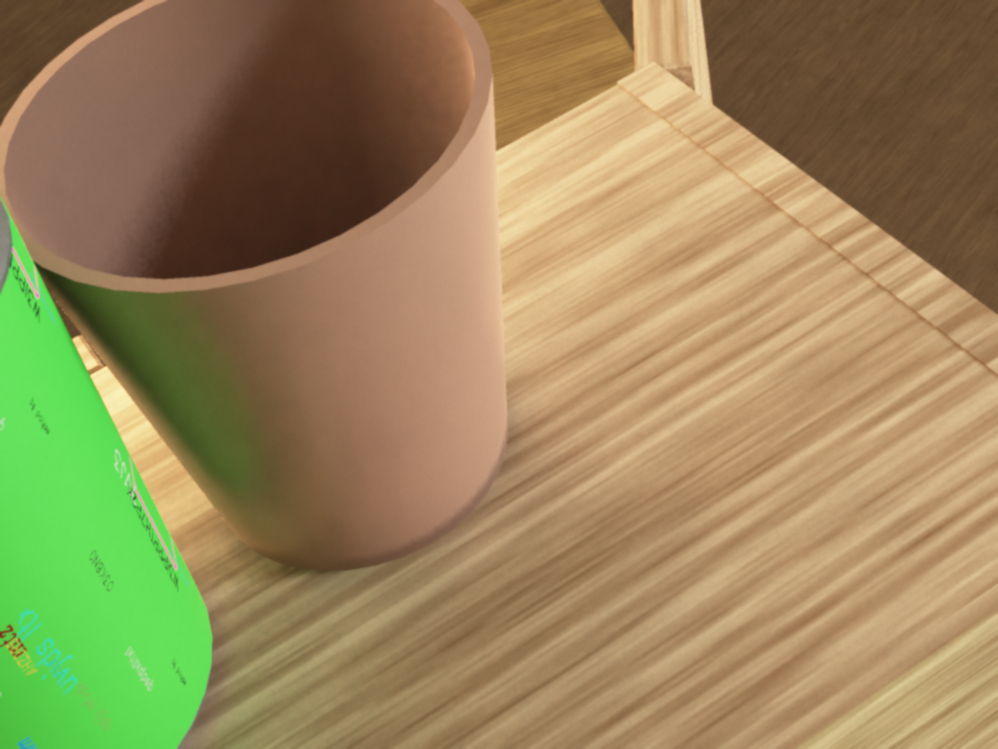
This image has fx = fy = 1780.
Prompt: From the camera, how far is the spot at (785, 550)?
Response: Approximately 33.1 cm.

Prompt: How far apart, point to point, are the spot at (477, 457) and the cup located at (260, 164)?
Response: Approximately 7.4 cm.

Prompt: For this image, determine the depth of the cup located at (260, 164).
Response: Approximately 35.6 cm.

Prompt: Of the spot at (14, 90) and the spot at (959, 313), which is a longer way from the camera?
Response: The spot at (14, 90).

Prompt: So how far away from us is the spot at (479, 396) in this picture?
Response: Approximately 33.1 cm.

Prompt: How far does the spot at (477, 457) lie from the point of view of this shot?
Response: Approximately 34.2 cm.

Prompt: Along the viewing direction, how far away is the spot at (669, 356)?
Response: Approximately 37.0 cm.

